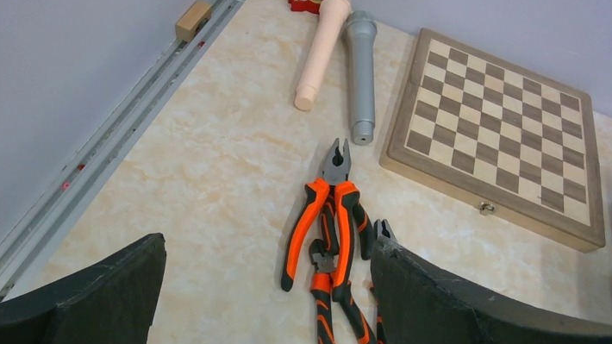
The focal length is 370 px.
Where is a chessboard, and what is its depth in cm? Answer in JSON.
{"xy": [490, 139], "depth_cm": 50.6}
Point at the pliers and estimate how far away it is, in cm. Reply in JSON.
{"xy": [330, 190], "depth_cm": 42.2}
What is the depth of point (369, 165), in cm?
48.3
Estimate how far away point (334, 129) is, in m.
0.501
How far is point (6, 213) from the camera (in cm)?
40.1
